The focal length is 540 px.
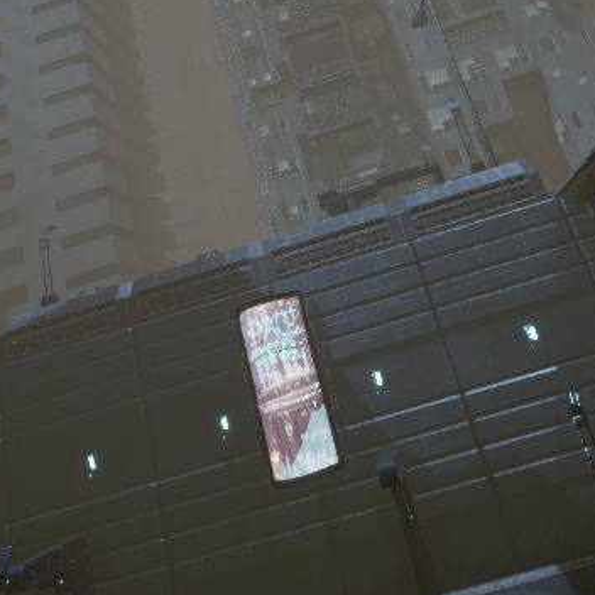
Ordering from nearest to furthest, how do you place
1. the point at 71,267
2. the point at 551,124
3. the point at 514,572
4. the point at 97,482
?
the point at 514,572 < the point at 97,482 < the point at 551,124 < the point at 71,267

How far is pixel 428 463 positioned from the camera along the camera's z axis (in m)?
20.4

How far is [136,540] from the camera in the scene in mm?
22299

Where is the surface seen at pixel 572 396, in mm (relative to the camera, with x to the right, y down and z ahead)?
(7609, 2635, 15078)

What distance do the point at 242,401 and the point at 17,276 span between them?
2672 cm

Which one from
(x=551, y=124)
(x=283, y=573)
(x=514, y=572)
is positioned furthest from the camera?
(x=551, y=124)

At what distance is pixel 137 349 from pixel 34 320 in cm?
510

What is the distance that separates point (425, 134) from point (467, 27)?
966cm

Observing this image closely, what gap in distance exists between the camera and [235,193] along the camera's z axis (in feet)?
237

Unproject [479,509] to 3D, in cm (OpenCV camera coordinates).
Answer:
(645, 724, 2008)

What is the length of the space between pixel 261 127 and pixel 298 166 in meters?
4.29

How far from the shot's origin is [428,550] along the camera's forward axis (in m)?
20.0

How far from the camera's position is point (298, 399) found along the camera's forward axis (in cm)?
2198

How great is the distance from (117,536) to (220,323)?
8.47m

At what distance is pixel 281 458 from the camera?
2149cm

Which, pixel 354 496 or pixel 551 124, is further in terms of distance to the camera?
pixel 551 124

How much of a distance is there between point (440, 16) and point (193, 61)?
155ft

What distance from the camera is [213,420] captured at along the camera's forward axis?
2239 centimetres

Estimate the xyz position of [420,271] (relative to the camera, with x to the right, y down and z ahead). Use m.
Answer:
(4.87, -1.13, 21.18)

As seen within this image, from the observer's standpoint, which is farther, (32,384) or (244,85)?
(244,85)

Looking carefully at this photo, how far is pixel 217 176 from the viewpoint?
2881 inches

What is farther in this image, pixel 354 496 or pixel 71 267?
pixel 71 267

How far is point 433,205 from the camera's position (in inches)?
852
